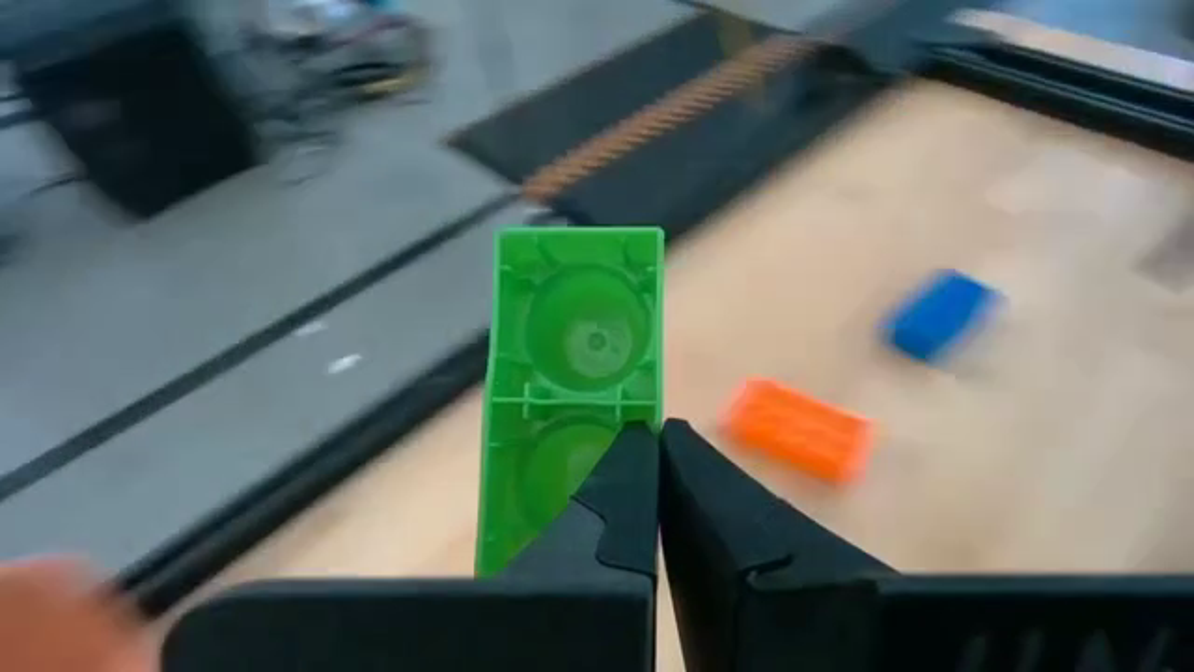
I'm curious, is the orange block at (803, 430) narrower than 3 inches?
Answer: Yep.
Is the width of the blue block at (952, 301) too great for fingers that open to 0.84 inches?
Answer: Yep.
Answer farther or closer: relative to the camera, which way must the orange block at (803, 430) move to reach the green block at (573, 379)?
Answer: Closer.
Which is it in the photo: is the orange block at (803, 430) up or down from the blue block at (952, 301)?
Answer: Down.
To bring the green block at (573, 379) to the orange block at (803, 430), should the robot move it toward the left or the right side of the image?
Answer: Right.
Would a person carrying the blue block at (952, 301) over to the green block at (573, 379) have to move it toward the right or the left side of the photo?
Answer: Left.
